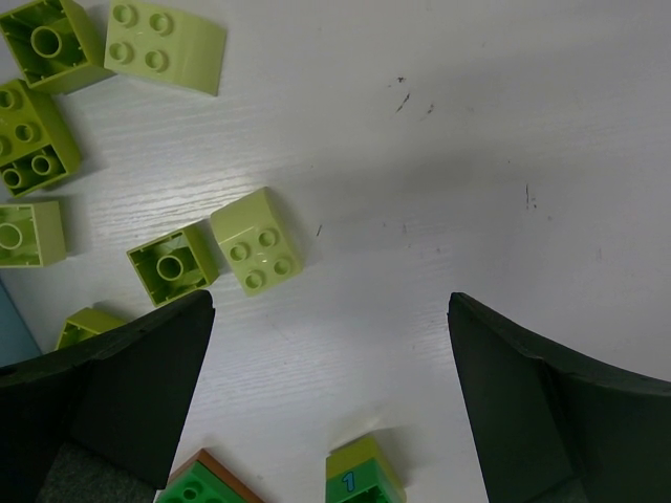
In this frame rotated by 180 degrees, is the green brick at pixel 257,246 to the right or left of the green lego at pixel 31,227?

left

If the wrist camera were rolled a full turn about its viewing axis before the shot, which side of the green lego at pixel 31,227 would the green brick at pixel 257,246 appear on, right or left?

right

